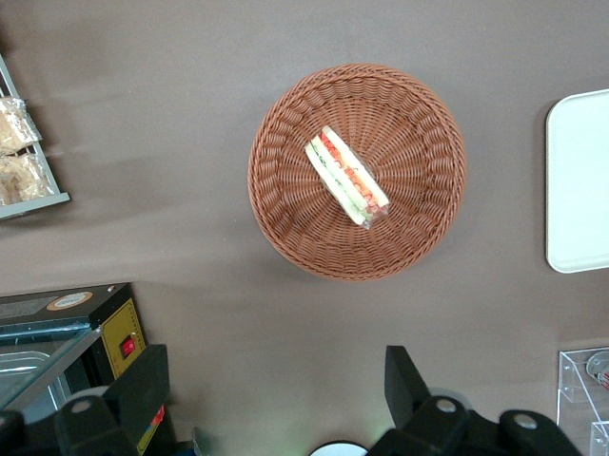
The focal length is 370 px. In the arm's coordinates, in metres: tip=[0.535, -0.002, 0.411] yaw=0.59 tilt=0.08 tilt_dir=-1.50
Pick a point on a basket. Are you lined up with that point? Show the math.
Basket: at (385, 114)
Spot straight below the gripper: (308, 204)
Gap right in the picture ≈ 0.110 m
Gap up in the picture ≈ 0.128 m
Picture right, in the arm's axes = (cos(yaw), sin(yaw)) = (cos(0.59), sin(0.59)) = (0.831, 0.556)
Picture up, in the arm's axes = (-sin(yaw), cos(yaw)) = (-0.556, 0.831)
Move = gap right · picture right + gap up · picture up = 0.110 · (0.831, 0.556) + 0.128 · (-0.556, 0.831) = (0.020, 0.168) m
New position = tip + move = (0.535, -0.002) + (0.020, 0.168) = (0.555, 0.166) m
Length of the move = √(0.020² + 0.168²) = 0.169 m
Lined up (within 0.02 m)? 0.169 ≥ 0.02, so no
